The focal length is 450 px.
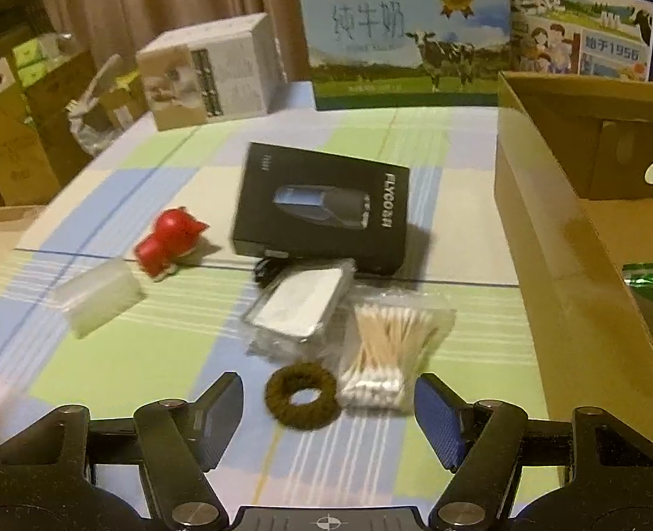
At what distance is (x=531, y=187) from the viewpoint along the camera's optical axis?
0.895 ft

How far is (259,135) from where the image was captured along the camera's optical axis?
58.7 centimetres

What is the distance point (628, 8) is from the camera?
1.318 feet

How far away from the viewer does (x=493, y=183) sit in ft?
1.434

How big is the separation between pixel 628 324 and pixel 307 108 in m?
0.569

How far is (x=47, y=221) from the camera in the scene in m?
0.509

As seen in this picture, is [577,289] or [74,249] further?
[74,249]

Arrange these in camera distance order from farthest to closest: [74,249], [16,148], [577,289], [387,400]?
[16,148] → [74,249] → [387,400] → [577,289]

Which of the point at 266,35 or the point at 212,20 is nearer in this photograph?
the point at 266,35

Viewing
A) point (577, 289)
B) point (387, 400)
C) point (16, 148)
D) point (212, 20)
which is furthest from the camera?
point (212, 20)

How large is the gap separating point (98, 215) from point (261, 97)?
27.9 cm

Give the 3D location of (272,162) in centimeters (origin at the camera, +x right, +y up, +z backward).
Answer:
(-4.0, 7.6, -32.9)

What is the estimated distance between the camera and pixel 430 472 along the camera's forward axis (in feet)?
0.761

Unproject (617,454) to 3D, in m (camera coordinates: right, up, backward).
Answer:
(0.057, -0.036, -0.070)

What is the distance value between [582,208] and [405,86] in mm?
450

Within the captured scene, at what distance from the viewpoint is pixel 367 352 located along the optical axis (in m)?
0.281

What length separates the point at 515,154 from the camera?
31.2 cm

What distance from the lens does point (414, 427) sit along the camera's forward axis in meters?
0.257

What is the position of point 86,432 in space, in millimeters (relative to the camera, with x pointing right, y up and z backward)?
(-46, -32, -74)

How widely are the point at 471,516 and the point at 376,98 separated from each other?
0.604 m

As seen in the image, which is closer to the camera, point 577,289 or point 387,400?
point 577,289

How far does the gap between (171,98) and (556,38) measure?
21.74 inches

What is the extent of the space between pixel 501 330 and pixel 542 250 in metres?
0.072
